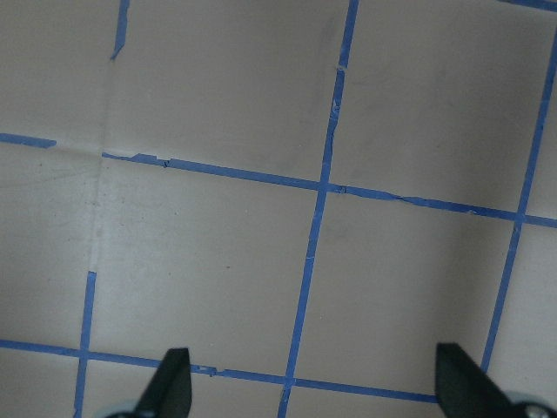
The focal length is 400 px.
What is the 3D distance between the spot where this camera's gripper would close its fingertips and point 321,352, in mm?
353

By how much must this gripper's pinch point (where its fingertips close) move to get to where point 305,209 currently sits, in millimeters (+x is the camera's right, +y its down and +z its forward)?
(17, -57, 308)

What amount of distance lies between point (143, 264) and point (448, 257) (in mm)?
360

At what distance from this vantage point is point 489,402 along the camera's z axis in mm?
110

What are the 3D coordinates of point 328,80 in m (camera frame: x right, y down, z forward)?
(0.054, -0.143, 0.451)

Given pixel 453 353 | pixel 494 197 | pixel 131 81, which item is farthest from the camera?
pixel 494 197

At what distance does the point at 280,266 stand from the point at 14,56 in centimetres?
37.3

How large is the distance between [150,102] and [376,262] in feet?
1.036

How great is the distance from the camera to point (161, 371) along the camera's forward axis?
0.415ft

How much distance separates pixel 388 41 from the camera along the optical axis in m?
0.448

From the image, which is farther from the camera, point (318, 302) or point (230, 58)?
point (318, 302)

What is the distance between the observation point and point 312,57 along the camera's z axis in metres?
0.448

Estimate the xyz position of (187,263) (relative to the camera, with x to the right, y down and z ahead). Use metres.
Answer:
(-0.108, 0.063, 0.471)

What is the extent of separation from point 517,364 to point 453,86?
350mm

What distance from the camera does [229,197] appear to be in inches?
18.24

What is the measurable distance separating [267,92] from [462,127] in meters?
0.226

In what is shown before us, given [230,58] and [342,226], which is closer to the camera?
[230,58]

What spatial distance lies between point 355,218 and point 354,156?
0.072 metres

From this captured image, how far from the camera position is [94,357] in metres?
0.481

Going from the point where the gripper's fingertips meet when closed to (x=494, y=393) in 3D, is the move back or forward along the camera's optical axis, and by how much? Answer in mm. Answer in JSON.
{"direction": "back", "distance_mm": 49}

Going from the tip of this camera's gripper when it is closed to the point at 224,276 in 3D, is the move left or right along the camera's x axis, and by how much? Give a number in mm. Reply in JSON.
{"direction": "left", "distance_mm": 78}

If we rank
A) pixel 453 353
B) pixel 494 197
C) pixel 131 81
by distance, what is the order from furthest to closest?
pixel 494 197, pixel 131 81, pixel 453 353

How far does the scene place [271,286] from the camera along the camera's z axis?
0.478 metres

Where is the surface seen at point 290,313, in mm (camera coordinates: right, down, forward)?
(12, 124, 483)

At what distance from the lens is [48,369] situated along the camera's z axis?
1.577 feet

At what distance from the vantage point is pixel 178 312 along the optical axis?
1.567ft
